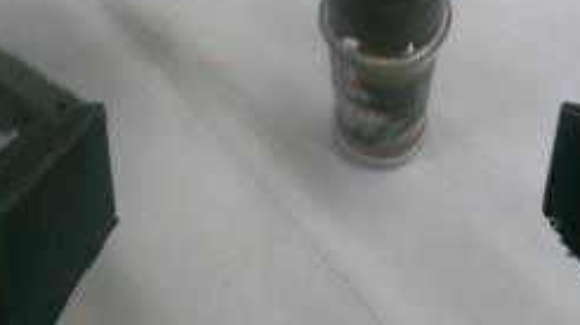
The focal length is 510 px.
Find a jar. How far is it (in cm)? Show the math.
Pixel: (385, 52)
Edge pixels: (325, 40), (447, 30)
Size in pixels = √((447 − 325)² + (40 − 30)²) = 122 px
Real size ≈ 3.7 cm
Distance = focal length × real size / size in pixels = 510 × 3.7 / 122 = 15.5 cm
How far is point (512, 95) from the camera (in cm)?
22.9
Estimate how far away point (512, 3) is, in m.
0.257
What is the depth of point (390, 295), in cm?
19.0
